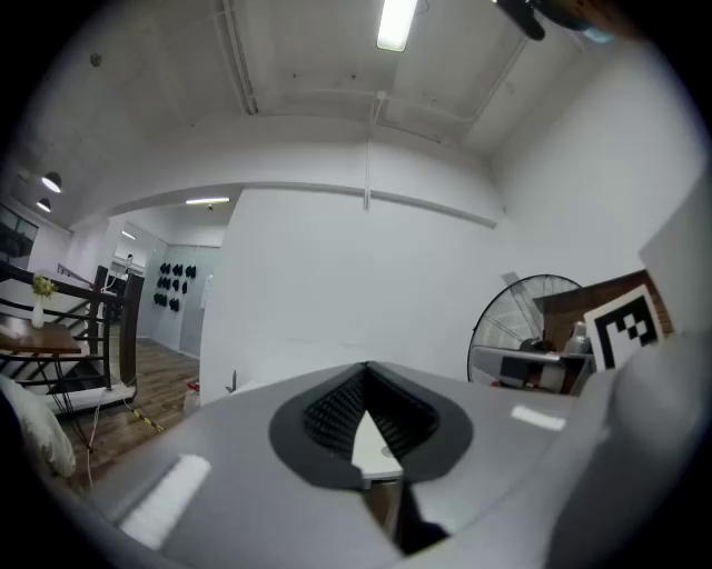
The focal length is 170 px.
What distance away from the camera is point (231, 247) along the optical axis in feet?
3.31

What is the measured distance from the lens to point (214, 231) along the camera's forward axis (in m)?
2.72

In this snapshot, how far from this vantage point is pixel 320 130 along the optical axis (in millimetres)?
1308

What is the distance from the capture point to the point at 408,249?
112.9 centimetres

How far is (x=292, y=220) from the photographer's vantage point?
1095 millimetres

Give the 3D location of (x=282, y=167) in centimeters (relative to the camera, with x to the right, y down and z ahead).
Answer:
(-62.7, -95.9, 114.8)

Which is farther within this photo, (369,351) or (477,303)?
(477,303)

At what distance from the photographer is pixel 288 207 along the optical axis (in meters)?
1.12

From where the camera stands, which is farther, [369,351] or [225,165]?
[225,165]

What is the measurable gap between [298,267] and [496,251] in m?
1.63

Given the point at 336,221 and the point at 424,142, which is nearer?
the point at 336,221

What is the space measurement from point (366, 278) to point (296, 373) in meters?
0.72

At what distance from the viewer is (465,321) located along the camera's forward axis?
3.433 ft

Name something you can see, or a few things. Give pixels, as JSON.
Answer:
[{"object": "long white ceiling tube lamp", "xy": [393, 23]}]

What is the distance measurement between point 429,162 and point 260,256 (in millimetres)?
1683

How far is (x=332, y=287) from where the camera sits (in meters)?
1.01

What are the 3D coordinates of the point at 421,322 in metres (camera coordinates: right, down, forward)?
(0.399, 0.252, 1.015)

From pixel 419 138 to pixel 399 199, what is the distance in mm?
1013
